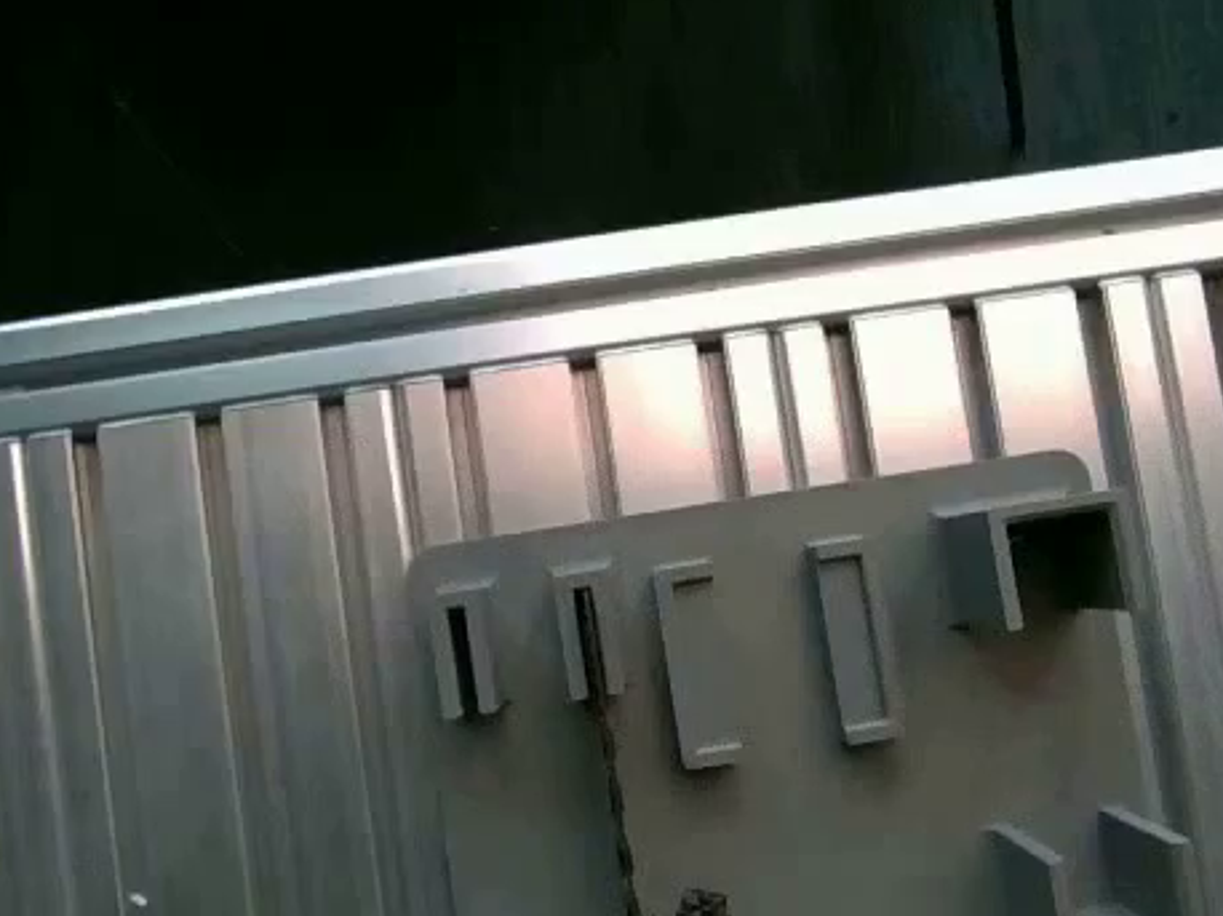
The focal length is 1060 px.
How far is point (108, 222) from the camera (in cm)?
117.4
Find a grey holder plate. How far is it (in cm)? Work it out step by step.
Location: (871, 706)
Opposite edges: (453, 879), (1140, 776)
Size in the image = √((1140 − 453)² + (879 − 776)²) = 695 px
Real size ≈ 21.0 cm
Distance from the camera = focal length × real size / size in the image = 1060 × 21.0 / 695 = 32.0 cm
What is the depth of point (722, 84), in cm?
116.6
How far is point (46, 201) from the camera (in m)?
1.18
